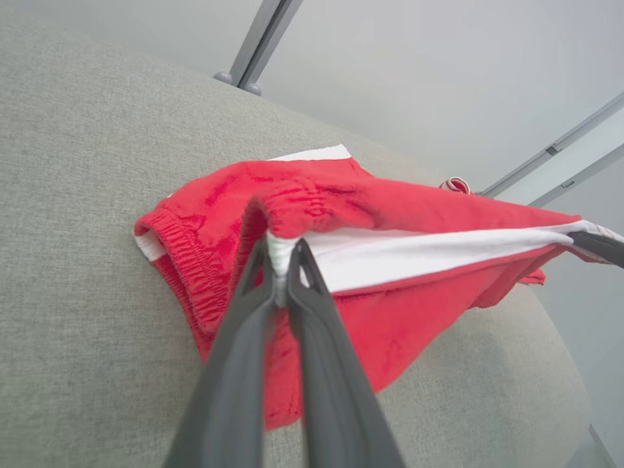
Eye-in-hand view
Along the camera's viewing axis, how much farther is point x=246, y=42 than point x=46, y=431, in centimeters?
46.8 cm.
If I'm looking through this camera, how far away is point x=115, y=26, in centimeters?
51.0 cm.
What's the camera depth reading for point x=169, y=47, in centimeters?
56.3 cm.
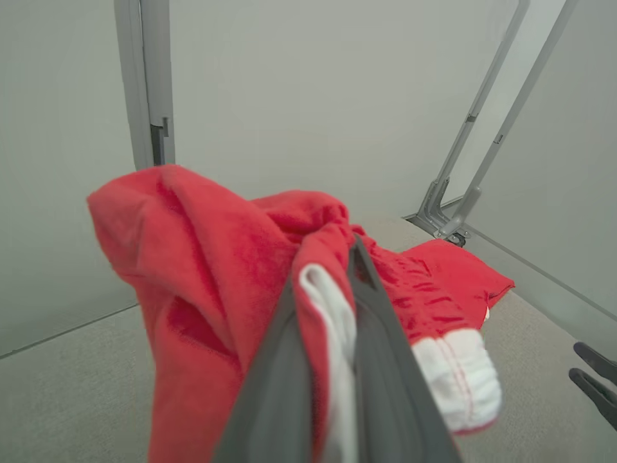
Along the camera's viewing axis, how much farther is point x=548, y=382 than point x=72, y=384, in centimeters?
6.2 cm.
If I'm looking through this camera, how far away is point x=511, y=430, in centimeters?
34.4 cm.
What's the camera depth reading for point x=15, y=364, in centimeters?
35.3 cm.
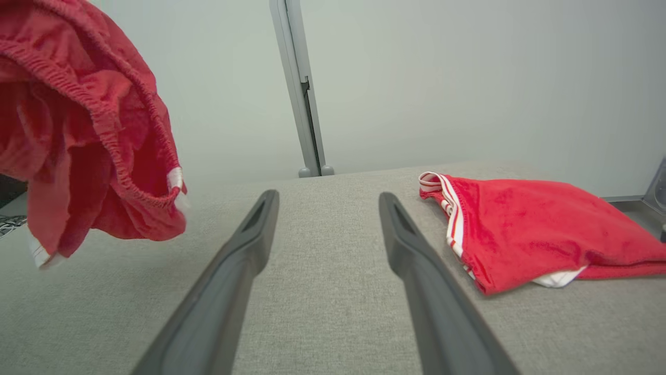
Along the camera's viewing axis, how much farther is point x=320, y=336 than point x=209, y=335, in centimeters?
16.1 cm.
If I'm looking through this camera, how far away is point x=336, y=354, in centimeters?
20.1 cm.
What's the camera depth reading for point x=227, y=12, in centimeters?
58.1 cm.
